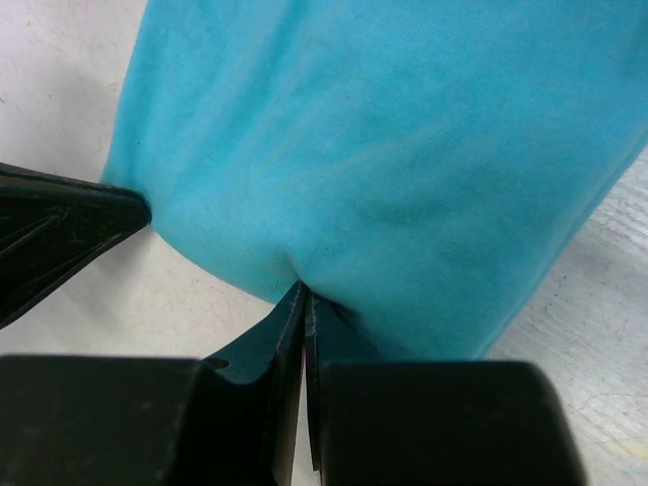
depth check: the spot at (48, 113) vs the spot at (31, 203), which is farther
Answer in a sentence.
Measured from the camera, the farther of the spot at (48, 113) and the spot at (31, 203) is the spot at (48, 113).

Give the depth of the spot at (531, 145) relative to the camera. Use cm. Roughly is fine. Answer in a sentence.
The photo places the spot at (531, 145) at a depth of 11cm.

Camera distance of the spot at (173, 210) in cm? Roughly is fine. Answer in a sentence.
The distance from the camera to the spot at (173, 210) is 17cm.

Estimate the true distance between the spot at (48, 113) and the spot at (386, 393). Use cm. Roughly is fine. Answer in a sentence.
The Euclidean distance from the spot at (48, 113) to the spot at (386, 393) measures 27cm.

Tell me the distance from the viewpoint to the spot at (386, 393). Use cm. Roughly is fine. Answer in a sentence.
Relative to the camera, the spot at (386, 393) sits at a depth of 3cm.

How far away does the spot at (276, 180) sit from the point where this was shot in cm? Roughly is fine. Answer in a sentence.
From where the picture was taken, the spot at (276, 180) is about 15cm away.

